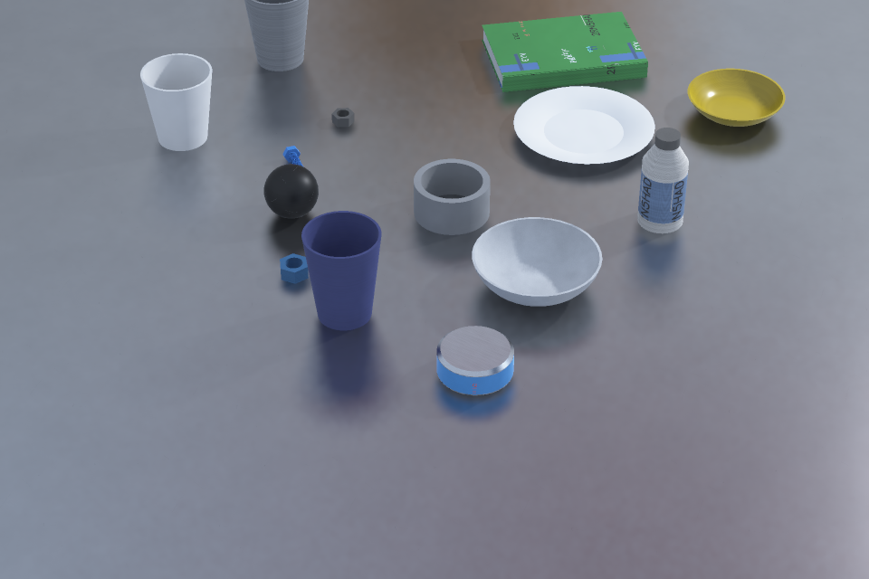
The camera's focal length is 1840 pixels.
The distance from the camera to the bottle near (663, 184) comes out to 219 centimeters.
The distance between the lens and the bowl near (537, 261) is 218 centimeters.
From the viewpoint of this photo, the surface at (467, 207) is 221 centimeters away.
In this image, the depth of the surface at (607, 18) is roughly 259 centimeters.
